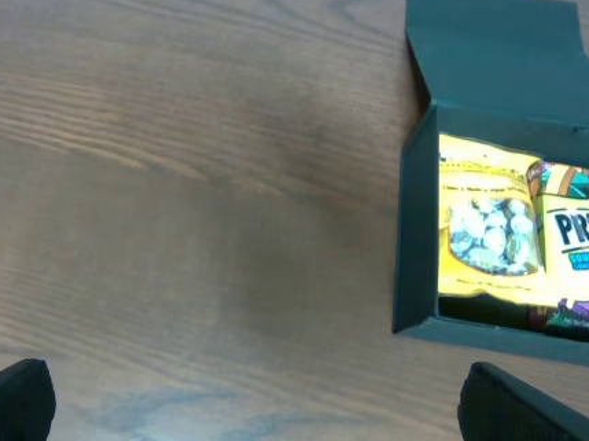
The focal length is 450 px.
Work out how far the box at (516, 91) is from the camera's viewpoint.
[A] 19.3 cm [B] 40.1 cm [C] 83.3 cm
B
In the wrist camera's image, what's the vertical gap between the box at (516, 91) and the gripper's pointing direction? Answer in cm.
up by 0.7 cm
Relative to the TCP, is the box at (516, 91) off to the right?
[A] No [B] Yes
B
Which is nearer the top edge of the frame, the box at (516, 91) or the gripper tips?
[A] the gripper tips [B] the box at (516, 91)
B
